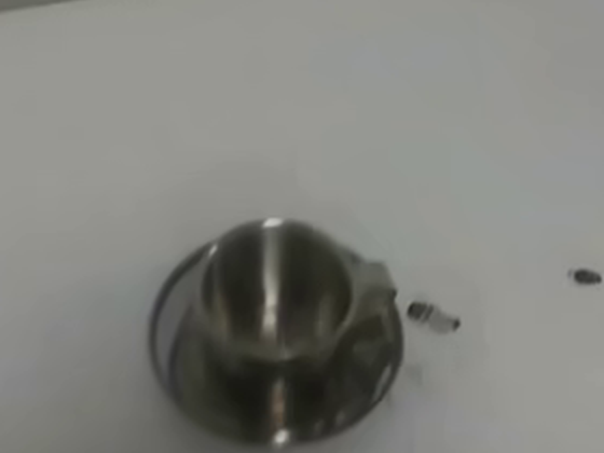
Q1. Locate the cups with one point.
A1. (275, 296)

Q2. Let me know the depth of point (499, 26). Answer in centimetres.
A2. 60.5 cm

